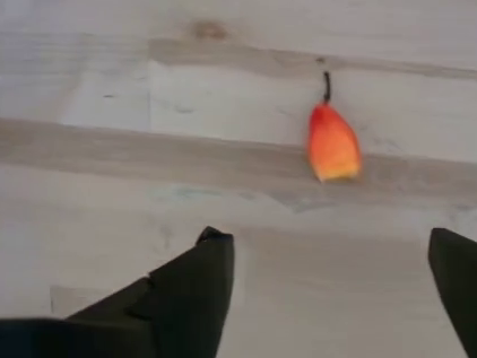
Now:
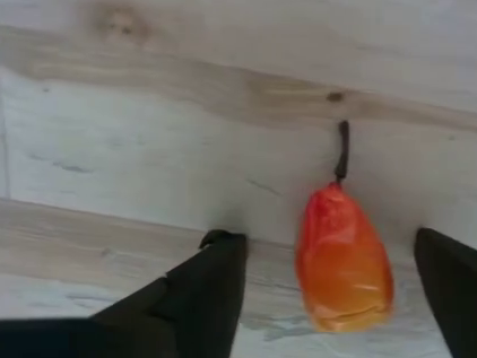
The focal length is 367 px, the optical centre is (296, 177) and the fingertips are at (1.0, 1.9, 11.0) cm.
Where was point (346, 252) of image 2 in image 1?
[332, 133]
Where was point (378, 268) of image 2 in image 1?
[350, 143]
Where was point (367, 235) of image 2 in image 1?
[343, 125]
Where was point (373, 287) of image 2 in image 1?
[348, 154]
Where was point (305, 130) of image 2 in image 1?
[308, 80]
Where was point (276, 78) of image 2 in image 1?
[289, 53]
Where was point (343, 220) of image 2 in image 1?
[329, 118]
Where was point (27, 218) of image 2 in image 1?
[157, 143]
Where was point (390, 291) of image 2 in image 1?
[359, 158]
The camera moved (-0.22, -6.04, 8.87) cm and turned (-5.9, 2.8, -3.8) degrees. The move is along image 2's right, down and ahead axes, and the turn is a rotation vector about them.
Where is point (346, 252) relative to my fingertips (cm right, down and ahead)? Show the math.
In image 1: (332, 133)
Lens distortion: small
Without the rotation = (332, 133) rotated by (5.9, -2.8, 3.8) degrees = (319, 96)
Parallax in y = 96 - 252 = -156 px
Pixels from centre = 96 - 177 = -81 px
Depth = (focal length * move down - pixels from centre * move ahead) / parallax = (367 * (-6.04) - (-81) * 8.87) / (-156) = (-2216.68 - (-718.47)) / (-156) = -1498.21 / (-156) = 9.6 cm
Right of the camera = (x - centre x) * depth / focal length = (346 - 296) * 9.6 / 367 = 1.3 cm
Down from the camera = (y - centre y) * depth / focal length = (252 - 177) * 9.6 / 367 = 2.0 cm
Offset = (right, down, depth) - fingertips = (1.3, 2.0, 9.6) - (1.0, 1.9, 11.0) = (0.3, 0.1, -1.4) cm
Between the fingers? yes
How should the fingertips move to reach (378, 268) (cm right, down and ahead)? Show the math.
In image 1: (350, 143)
Lens distortion: small
Without the rotation = (350, 143) rotated by (5.9, -2.8, 3.8) degrees = (336, 108)
Parallax in y = 108 - 268 = -160 px
Pixels from centre = 108 - 177 = -69 px
Depth = (focal length * move down - pixels from centre * move ahead) / parallax = (367 * (-6.04) - (-69) * 8.87) / (-160) = (-2216.68 - (-612.03)) / (-160) = -1604.65 / (-160) = 10.0 cm
Right of the camera = (x - centre x) * depth / focal length = (378 - 296) * 10.0 / 367 = 2.2 cm
Down from the camera = (y - centre y) * depth / focal length = (268 - 177) * 10.0 / 367 = 2.5 cm
Offset = (right, down, depth) - fingertips = (2.2, 2.5, 10.0) - (1.0, 1.9, 11.0) = (1.2, 0.6, -1.0) cm
Between the fingers? yes
